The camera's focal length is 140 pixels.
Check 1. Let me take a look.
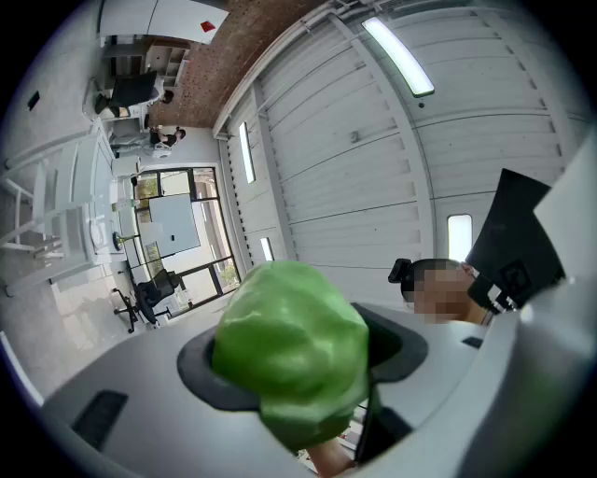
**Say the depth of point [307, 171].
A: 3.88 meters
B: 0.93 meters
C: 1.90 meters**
C

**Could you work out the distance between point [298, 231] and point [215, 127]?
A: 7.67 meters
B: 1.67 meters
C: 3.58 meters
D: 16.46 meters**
C

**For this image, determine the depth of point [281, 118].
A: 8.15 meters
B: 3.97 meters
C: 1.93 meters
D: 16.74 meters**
C

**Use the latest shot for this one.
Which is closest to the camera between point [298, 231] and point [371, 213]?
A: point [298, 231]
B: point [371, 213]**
B

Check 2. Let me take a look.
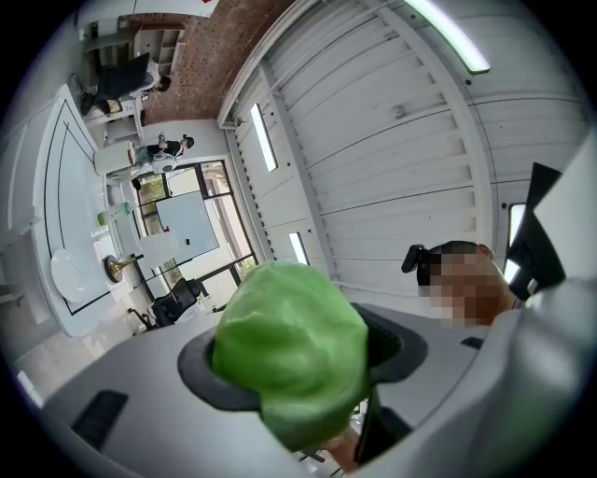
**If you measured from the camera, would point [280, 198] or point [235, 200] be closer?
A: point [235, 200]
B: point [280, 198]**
B

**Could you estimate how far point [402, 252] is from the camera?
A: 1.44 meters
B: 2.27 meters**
A

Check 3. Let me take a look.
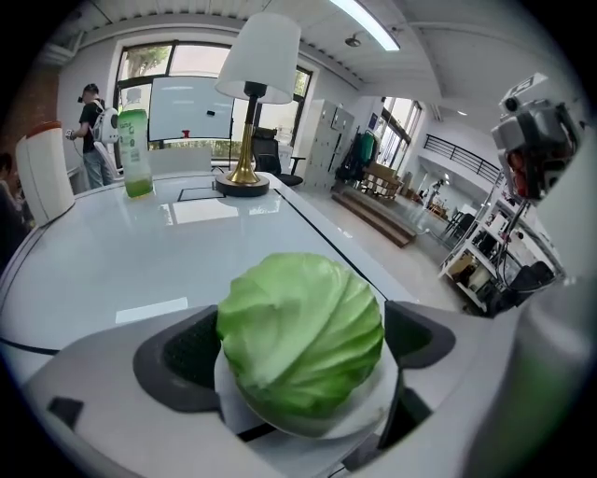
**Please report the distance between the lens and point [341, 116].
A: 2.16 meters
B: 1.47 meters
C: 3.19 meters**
A

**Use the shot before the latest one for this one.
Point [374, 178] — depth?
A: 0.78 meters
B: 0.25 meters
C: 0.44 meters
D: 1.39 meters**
D

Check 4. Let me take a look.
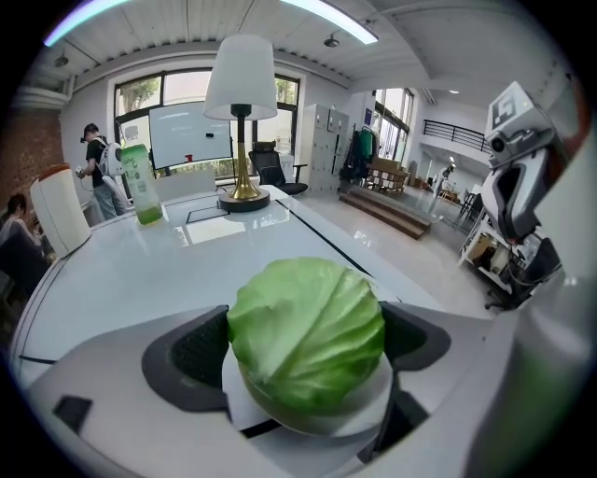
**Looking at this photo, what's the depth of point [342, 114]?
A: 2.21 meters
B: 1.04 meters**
A

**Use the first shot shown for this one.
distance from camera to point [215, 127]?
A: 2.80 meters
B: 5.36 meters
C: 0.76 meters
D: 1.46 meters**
A

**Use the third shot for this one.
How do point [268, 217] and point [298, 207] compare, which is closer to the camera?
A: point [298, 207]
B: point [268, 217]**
B

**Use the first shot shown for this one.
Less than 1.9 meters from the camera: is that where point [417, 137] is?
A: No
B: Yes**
B

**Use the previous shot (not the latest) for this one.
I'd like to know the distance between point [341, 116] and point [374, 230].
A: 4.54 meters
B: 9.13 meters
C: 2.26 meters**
C

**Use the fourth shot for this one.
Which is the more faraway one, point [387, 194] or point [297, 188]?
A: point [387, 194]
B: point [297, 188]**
A

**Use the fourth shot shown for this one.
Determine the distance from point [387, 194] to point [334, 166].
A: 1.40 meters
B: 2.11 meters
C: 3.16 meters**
A

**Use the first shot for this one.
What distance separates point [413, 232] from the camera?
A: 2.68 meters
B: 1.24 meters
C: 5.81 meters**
B

